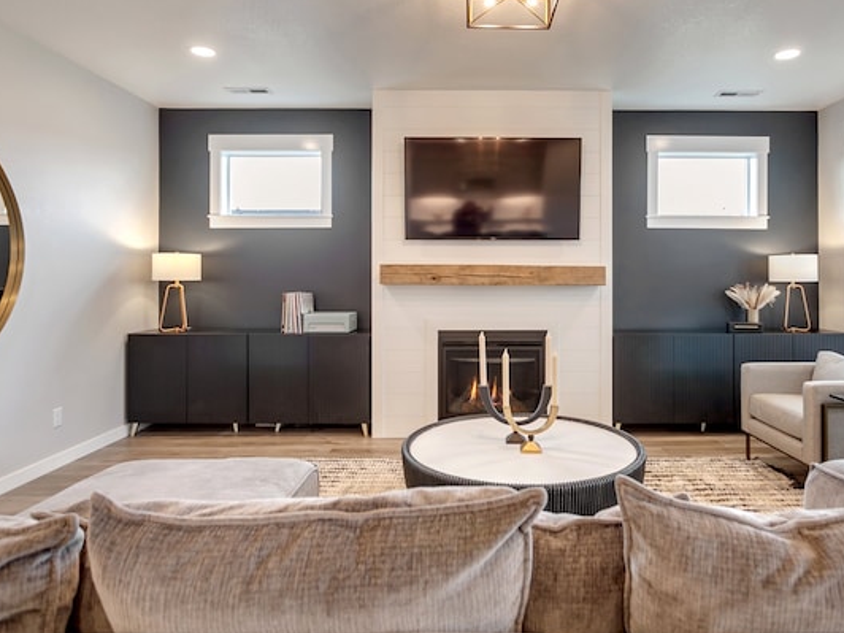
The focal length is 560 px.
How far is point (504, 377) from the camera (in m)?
2.322
